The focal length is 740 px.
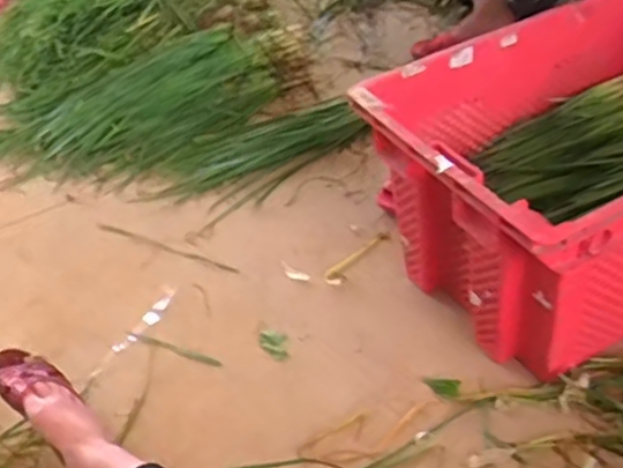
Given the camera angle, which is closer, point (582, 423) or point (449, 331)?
point (582, 423)

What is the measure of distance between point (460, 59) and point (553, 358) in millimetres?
461

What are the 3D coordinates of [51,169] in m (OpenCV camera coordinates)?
(-0.506, -0.122, 1.519)

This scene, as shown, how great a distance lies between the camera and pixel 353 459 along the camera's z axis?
964 mm

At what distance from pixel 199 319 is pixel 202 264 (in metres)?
0.12

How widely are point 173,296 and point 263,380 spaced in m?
0.23

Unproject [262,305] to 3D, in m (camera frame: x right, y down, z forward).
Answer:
(-0.076, 0.114, 1.173)

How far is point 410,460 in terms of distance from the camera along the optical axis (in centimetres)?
94.3

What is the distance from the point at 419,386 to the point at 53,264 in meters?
0.68

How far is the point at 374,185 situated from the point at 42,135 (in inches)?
27.36

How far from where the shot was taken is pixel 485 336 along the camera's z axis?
1019 mm

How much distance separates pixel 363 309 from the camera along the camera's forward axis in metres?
1.16

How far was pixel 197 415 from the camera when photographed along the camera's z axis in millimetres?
1045

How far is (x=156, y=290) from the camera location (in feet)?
4.06

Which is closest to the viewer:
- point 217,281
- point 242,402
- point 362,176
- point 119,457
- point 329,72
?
point 119,457

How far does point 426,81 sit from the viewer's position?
110.5 centimetres

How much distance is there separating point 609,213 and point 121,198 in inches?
35.93

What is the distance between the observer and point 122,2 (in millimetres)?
1636

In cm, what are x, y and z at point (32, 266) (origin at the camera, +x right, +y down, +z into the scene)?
(-47.1, 5.8, 130.6)

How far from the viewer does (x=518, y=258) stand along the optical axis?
0.85 m

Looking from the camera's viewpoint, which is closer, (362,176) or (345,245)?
(345,245)

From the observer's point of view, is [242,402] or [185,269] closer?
[242,402]

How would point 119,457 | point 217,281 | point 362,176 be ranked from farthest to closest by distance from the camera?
point 362,176
point 217,281
point 119,457
